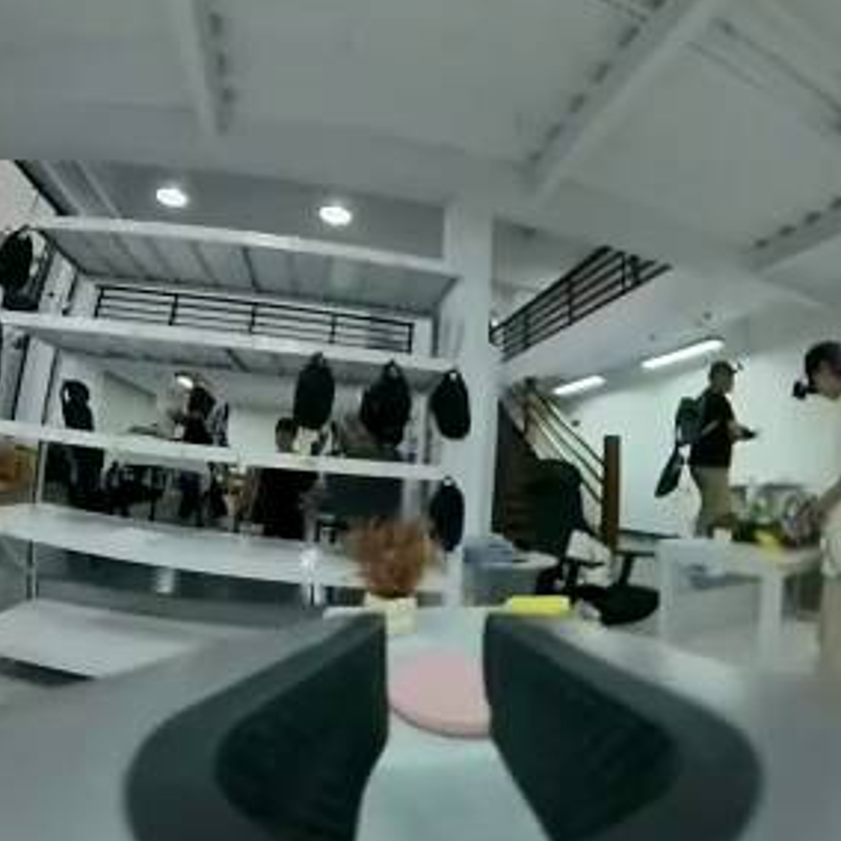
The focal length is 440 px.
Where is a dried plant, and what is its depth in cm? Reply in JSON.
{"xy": [395, 552], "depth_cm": 86.2}
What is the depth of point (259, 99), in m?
2.084
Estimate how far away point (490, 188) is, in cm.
254.1
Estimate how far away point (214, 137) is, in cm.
209.9
